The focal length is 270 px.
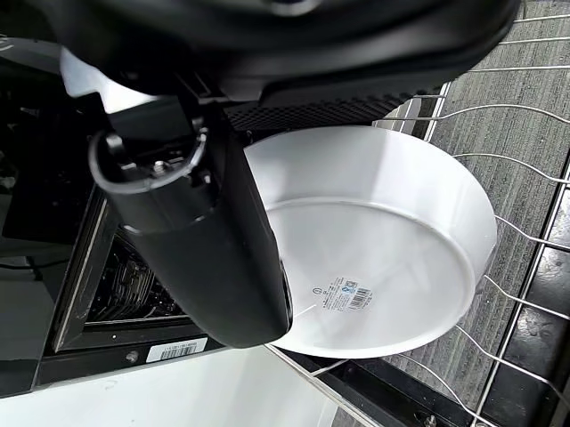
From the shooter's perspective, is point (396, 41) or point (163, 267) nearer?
point (396, 41)

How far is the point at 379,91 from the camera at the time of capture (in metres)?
0.053

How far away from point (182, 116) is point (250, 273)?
0.133ft

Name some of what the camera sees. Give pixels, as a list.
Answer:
- wires (525, 294)

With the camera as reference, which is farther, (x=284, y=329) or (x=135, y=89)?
(x=284, y=329)

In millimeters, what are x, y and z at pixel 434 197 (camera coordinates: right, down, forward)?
(75, -12, 134)

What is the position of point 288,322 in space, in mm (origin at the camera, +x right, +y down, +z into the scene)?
(1, 35, 94)

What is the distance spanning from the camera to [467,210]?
0.473ft

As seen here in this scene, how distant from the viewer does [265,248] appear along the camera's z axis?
0.076 meters

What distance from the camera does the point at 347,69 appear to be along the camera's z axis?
0.154 feet

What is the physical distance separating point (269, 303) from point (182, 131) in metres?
0.053

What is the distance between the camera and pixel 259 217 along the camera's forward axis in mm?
74

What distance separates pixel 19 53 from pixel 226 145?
129 millimetres

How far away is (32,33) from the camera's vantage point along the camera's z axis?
0.111 m

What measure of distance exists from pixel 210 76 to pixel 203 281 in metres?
0.046

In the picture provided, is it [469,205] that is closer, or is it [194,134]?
[194,134]

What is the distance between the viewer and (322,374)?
282 mm

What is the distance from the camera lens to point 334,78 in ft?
0.161
